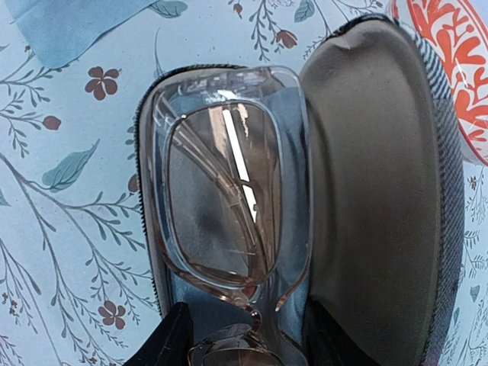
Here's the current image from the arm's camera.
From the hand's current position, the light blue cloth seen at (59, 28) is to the left.
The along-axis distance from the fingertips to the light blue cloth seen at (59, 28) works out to 5.2 cm.
